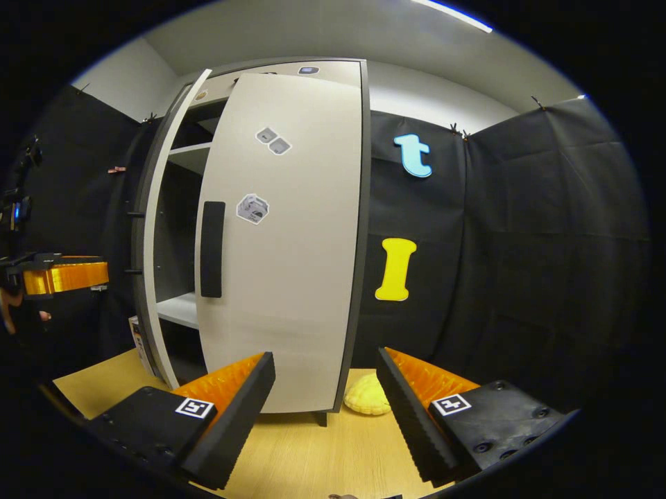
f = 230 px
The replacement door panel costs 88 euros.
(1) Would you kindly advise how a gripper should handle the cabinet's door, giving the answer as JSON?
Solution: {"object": "cabinet door", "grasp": "dark vertical handle", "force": "gentle", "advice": "Hold the handle securely, move the door slowly and stop if it resists."}
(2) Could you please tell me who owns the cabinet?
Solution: I'm sorry, but the photo can't tell me who owns it.
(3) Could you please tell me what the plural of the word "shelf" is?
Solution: The plural is "shelves".
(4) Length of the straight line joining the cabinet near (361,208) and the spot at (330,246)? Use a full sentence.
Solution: The distance of the cabinet near (361,208) from the spot at (330,246) is about 8.9 centimeters.
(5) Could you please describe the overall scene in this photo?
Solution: A pale cabinet with a sliding or swinging door left partly open stands on a light wooden surface, with black fabric hung around it. A light blue letter t and a yellow letter-like shape are on the dark backdrop, and a yellow object rests near the cabinet's base. Two black and orange gripper fingers reach in from the bottom of the view.
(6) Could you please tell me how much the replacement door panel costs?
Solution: 88 euros
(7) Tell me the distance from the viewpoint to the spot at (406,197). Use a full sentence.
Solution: Along the camera's viewing axis, the spot at (406,197) is 95.1 centimeters out.
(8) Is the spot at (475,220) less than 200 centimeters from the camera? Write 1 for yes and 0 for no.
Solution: 1
